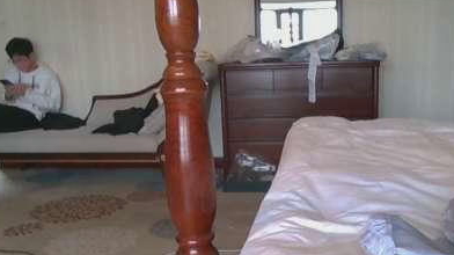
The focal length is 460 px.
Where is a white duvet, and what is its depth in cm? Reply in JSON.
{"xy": [345, 172], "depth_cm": 97.2}
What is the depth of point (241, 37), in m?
3.799
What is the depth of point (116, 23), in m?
3.874
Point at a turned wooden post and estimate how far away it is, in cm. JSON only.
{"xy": [188, 172], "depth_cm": 86.3}
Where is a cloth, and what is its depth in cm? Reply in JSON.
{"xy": [41, 101], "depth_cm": 382.9}
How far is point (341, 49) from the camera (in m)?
3.560
